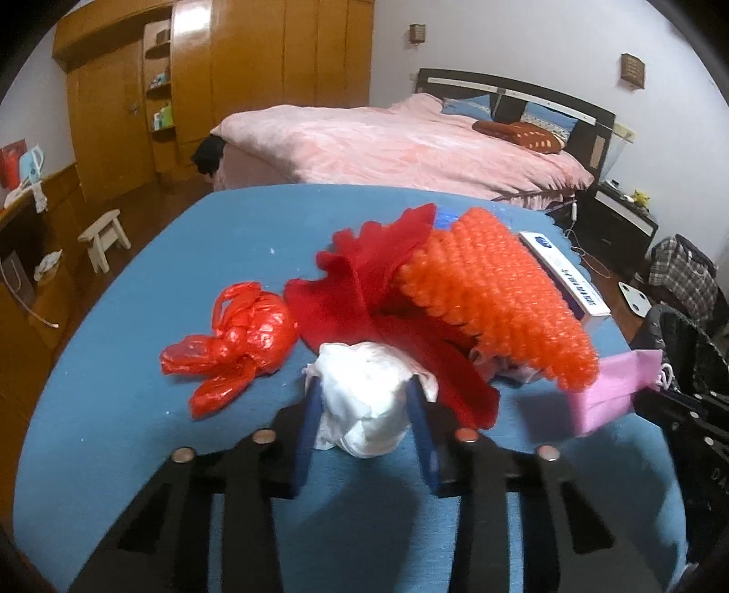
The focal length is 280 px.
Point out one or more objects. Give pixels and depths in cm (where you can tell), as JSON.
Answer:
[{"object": "checked bag", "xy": [688, 273]}, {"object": "crumpled white tissue wad", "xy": [364, 392], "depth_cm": 11.5}, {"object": "pink cover", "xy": [409, 141], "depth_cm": 59.6}, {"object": "wooden wardrobe", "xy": [228, 68]}, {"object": "white stool", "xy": [105, 237]}, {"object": "white box", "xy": [565, 273], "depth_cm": 17.2}]

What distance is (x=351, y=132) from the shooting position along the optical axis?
566 mm

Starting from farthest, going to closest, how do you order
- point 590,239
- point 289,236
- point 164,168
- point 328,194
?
point 164,168, point 590,239, point 328,194, point 289,236

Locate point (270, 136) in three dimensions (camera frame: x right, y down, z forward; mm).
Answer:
(-257, -475, 623)

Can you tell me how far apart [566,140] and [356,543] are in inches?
86.39

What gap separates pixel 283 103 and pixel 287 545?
3.286 m

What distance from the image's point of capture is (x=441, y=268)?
4.04 inches

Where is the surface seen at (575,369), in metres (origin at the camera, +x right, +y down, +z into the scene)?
(0.080, 0.022, 0.082)

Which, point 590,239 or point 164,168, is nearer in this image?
point 590,239

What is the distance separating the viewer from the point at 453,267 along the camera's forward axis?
101 millimetres

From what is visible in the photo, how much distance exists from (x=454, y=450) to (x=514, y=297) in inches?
2.28

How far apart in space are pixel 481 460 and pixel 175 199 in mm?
2544

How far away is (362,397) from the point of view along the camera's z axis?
0.114m

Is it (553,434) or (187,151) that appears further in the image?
(187,151)

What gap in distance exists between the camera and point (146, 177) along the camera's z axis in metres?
2.134

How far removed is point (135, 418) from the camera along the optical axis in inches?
5.00

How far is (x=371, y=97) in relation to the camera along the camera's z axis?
2746mm

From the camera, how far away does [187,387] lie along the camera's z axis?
0.151 meters
